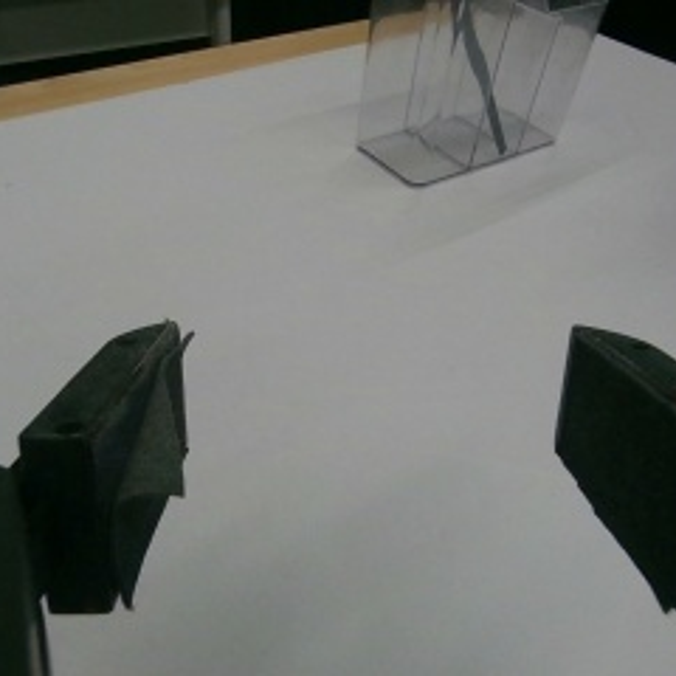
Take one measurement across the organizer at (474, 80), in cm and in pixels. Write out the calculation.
Real span ≈ 14.2 cm
Edge pixels: (361, 92), (573, 92)
Span in pixels = 573 - 361 = 212 px
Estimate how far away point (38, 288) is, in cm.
31.5
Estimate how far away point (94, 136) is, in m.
0.419
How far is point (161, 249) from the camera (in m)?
0.335
